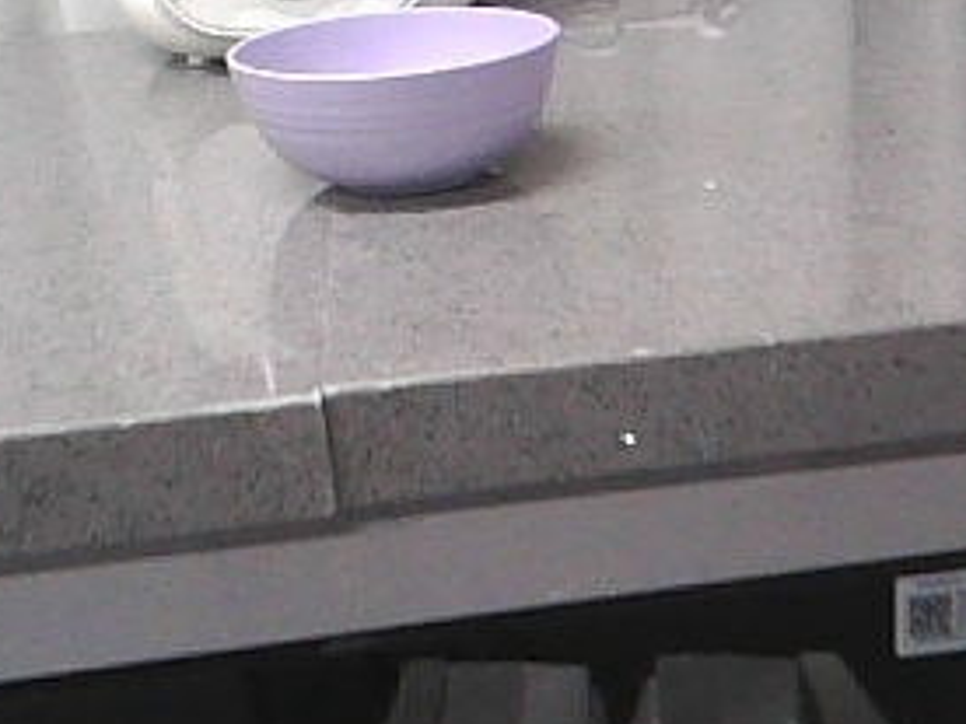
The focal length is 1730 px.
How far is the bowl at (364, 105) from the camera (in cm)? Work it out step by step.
Actual size ≈ 11.4 cm
Opposite edges: (255, 116), (547, 87)
Size in the image = √((547 − 255)² + (116 − 87)²) = 293 px
Distance from the camera = focal length × actual size / size in the image = 1730 × 11.4 / 293 = 67.3 cm
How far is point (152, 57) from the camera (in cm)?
99.8
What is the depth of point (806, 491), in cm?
56.1
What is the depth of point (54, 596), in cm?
53.6
